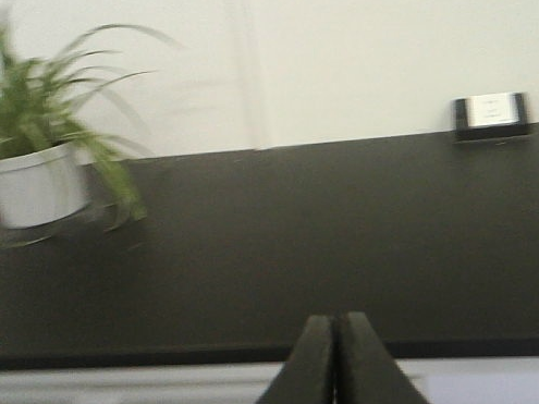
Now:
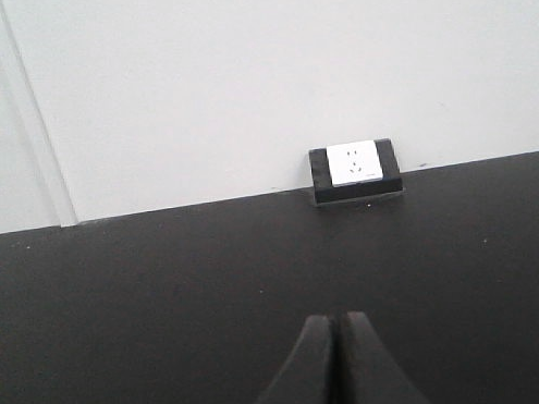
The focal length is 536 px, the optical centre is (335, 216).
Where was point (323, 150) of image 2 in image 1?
[465, 100]
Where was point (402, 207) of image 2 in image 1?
[531, 146]
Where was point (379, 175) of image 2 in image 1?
[511, 121]
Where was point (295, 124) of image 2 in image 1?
[445, 76]
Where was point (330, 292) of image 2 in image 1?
[471, 195]
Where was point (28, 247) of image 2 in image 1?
[238, 160]
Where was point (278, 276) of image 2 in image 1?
[429, 184]
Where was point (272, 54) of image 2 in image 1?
[432, 17]
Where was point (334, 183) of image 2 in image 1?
[472, 125]
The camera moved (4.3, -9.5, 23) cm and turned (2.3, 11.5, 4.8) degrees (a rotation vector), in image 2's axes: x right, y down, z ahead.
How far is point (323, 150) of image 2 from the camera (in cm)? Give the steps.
Same point in image 1: (465, 100)
Lens distortion: small
Corrected for the turn = (465, 100) rotated by (-2.3, -11.5, -4.8) degrees = (346, 119)
Disparity in y = 119 - 150 = -31 px
Pixels from centre = 119 - 216 = -97 px
Depth = (focal length * move down - pixels from centre * move ahead) / disparity = (536 * (-9.5) - (-97) * 23) / (-31) = (-5092 - (-2231)) / (-31) = -2861 / (-31) = 92.3 cm
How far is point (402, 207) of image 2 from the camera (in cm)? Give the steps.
Same point in image 1: (531, 146)
Lens distortion: small
Corrected for the turn = (531, 146) rotated by (-2.3, -11.5, -4.8) degrees = (410, 160)
Disparity in y = 160 - 207 = -47 px
Pixels from centre = 160 - 216 = -56 px
Depth = (focal length * move down - pixels from centre * move ahead) / disparity = (536 * (-9.5) - (-56) * 23) / (-47) = (-5092 - (-1288)) / (-47) = -3804 / (-47) = 80.9 cm
